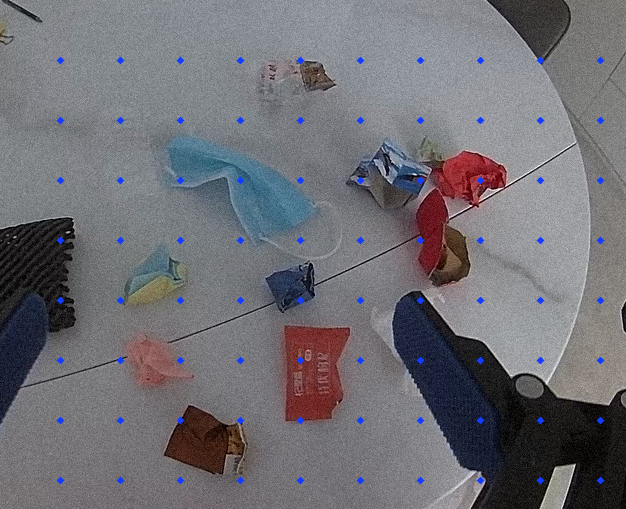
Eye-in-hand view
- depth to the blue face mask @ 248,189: 39.3 centimetres
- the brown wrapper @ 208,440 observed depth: 31.5 centimetres
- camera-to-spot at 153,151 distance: 42.9 centimetres
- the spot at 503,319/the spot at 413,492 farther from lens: the spot at 503,319
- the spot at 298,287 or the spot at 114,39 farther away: the spot at 114,39
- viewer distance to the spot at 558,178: 53.5 centimetres
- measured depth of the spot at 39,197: 37.8 centimetres
